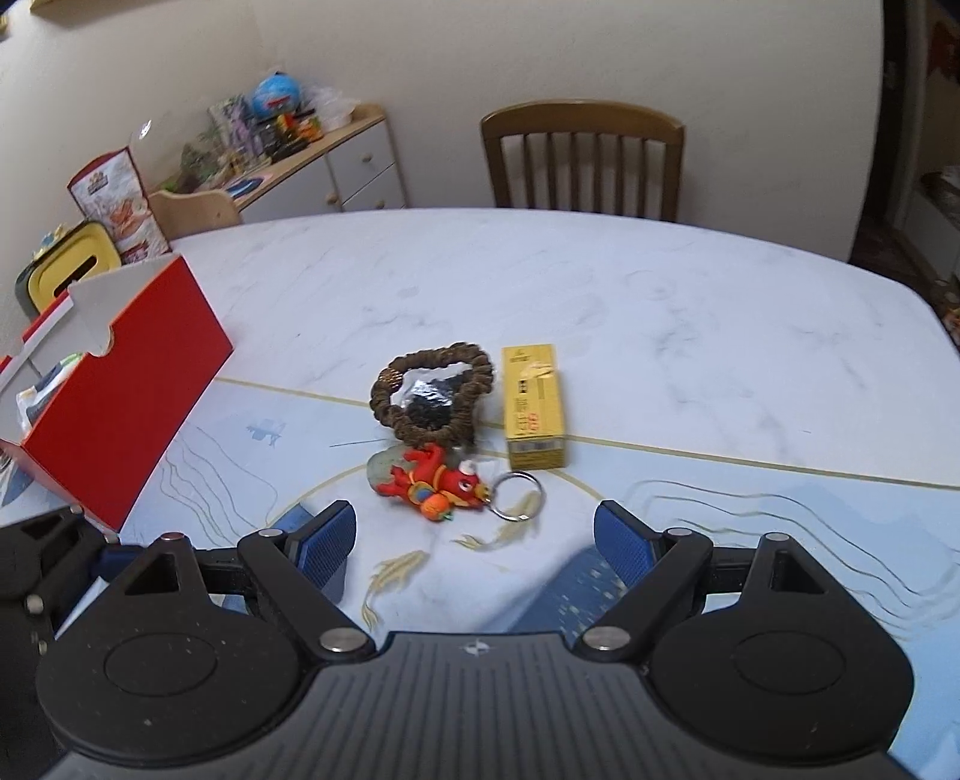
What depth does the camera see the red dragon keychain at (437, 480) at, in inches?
8.9 in
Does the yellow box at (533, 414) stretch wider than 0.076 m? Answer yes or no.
no
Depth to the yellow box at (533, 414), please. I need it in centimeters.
23.3 cm
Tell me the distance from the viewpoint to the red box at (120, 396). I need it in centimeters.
25.5 cm
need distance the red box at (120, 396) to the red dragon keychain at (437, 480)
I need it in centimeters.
24.7 cm
